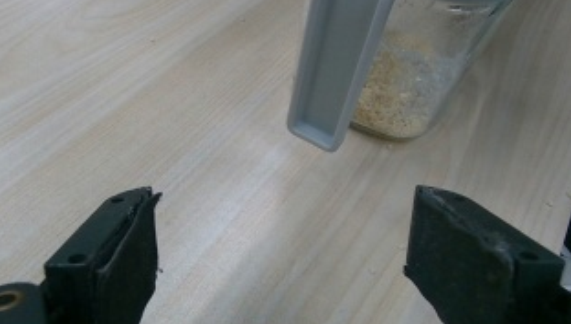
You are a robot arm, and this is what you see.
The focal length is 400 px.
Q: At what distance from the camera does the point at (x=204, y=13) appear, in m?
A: 0.238 meters
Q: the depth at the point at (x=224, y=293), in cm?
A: 13.6 centimeters
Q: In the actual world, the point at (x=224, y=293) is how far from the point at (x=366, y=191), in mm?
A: 74 millimeters
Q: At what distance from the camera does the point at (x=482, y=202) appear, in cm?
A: 17.4 centimeters
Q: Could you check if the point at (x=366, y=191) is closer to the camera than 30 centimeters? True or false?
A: True
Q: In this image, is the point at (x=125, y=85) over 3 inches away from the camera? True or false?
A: True
